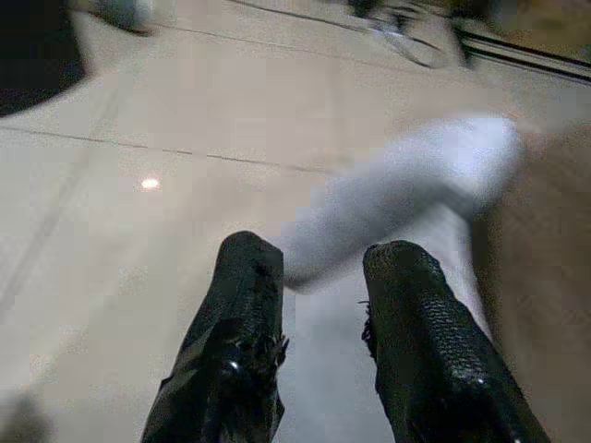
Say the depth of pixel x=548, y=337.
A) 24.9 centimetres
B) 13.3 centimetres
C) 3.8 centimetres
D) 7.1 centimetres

A) 24.9 centimetres

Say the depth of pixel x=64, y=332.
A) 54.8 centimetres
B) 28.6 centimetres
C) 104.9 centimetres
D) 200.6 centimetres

A) 54.8 centimetres

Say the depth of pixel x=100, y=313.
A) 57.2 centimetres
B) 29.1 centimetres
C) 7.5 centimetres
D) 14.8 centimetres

A) 57.2 centimetres

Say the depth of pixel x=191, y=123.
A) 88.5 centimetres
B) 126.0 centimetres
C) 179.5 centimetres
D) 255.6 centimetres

A) 88.5 centimetres

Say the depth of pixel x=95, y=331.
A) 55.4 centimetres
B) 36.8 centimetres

A) 55.4 centimetres

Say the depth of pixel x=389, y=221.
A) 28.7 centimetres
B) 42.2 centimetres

B) 42.2 centimetres

